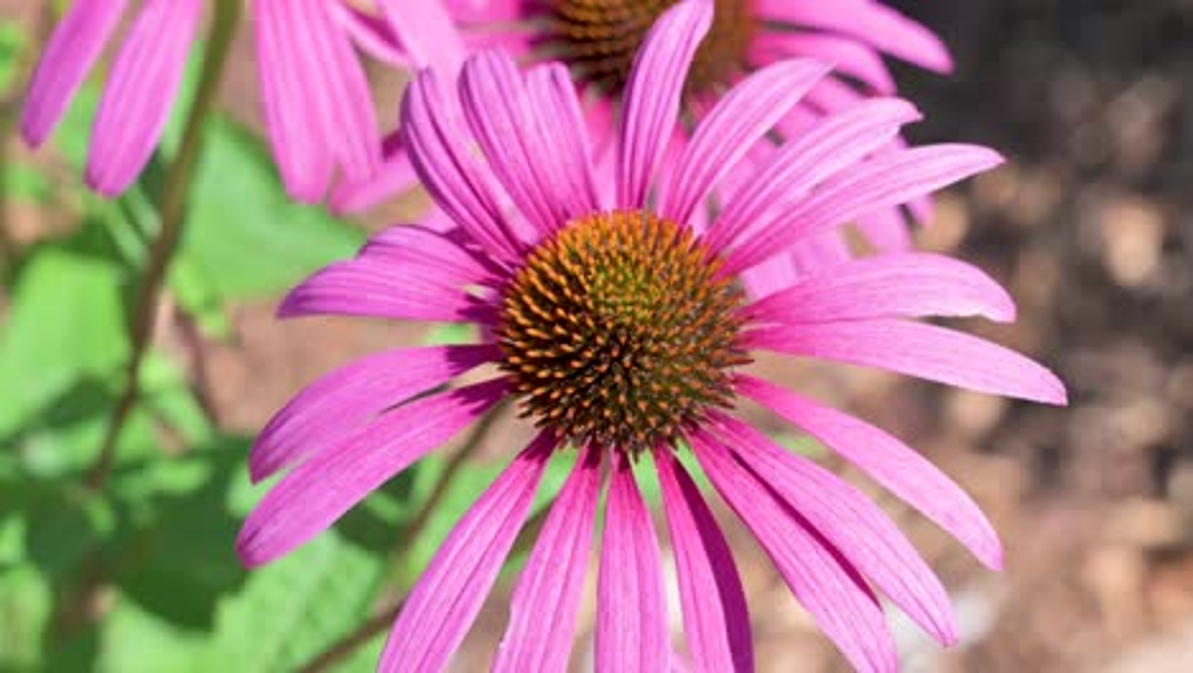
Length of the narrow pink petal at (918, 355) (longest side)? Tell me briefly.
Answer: close to 39mm
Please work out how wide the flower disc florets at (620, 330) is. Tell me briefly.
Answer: About 31mm.
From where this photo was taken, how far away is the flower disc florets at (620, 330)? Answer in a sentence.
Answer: I'd estimate 303mm.
